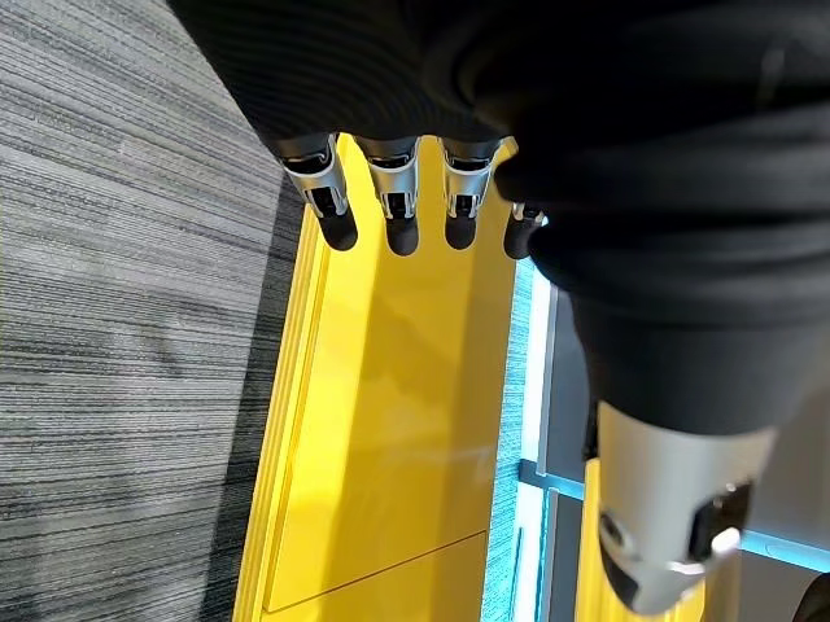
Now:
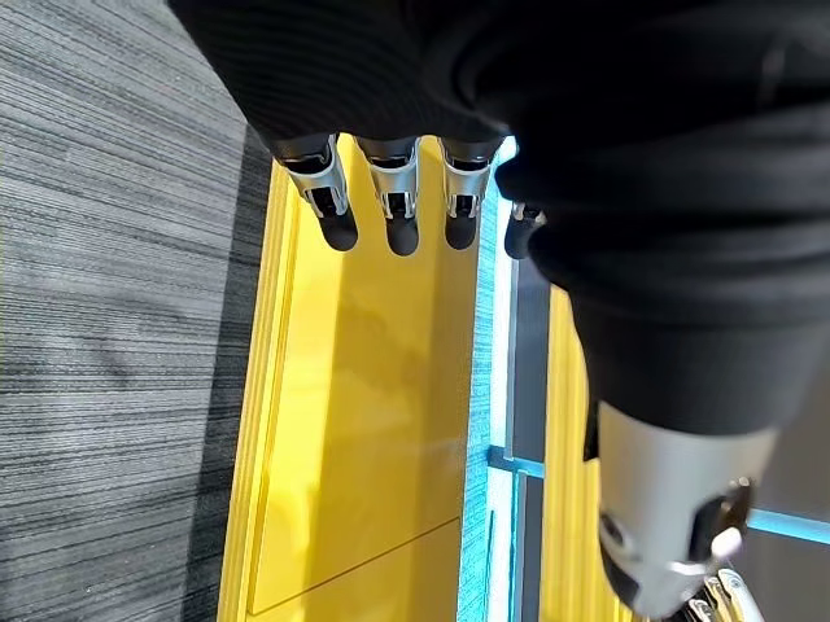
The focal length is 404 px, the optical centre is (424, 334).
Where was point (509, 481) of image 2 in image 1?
[539, 498]
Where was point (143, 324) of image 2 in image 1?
[183, 313]
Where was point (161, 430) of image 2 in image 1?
[193, 418]
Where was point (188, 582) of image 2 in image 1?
[210, 572]
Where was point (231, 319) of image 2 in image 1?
[267, 313]
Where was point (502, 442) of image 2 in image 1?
[534, 456]
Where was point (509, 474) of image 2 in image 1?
[539, 491]
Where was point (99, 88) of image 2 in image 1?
[154, 84]
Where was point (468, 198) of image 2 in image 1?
on the gripper
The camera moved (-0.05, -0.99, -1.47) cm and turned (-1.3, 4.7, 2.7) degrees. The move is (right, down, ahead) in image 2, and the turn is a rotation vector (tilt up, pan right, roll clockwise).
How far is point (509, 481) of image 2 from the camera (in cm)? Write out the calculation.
Match in image 1: (539, 498)
Lens distortion: small
With the camera's turn undone = (539, 498) rotated by (1.3, -4.7, -2.7) degrees = (510, 480)
Parallax in x = 510 − 509 = 1 px, too small to triangulate
Depth by eye ≈ 105.6 cm
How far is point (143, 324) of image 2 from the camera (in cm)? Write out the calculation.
Match in image 1: (183, 313)
Lens distortion: small
With the camera's turn undone = (183, 313) rotated by (1.3, -4.7, -2.7) degrees = (134, 315)
Parallax in x = 134 − 143 = -9 px, too small to triangulate
Depth by eye ≈ 46.6 cm
